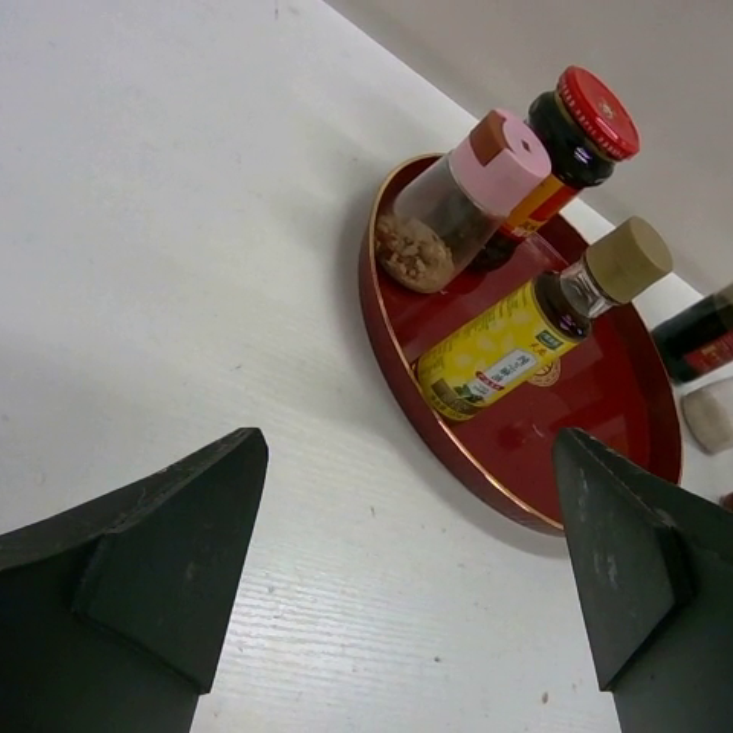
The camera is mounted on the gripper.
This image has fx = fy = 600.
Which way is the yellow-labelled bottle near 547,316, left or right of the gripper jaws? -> right
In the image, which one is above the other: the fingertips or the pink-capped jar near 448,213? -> the pink-capped jar near 448,213
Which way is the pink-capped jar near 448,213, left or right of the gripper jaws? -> right
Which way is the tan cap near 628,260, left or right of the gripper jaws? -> right
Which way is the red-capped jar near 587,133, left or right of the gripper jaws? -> right
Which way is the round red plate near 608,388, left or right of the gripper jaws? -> right
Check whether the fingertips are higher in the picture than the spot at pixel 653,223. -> no
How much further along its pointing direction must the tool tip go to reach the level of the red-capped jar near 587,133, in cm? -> 23.8
